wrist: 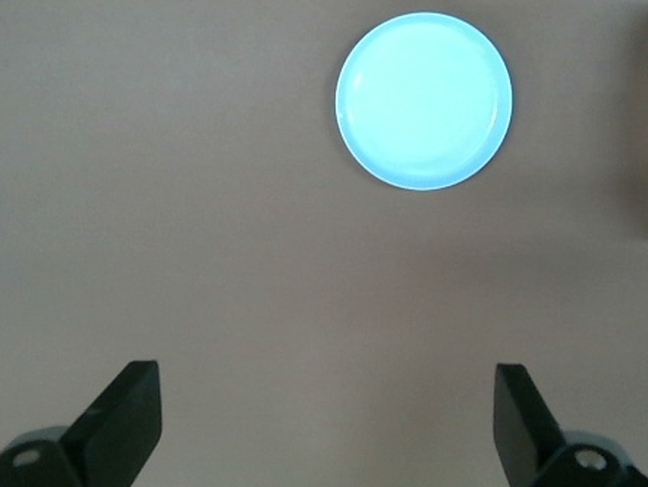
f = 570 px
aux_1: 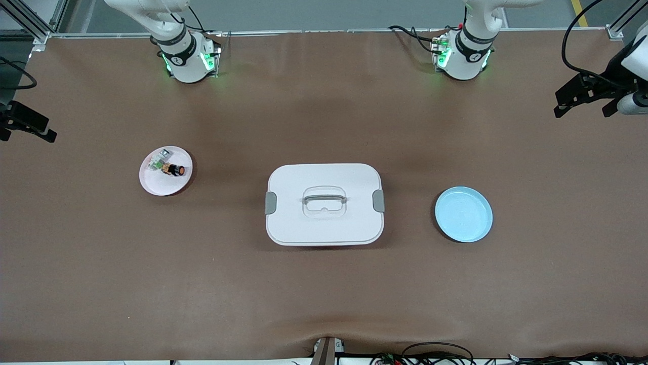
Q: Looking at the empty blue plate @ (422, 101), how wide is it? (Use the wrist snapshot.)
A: 18.7 cm
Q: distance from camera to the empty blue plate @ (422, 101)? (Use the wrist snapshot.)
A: 61.3 cm
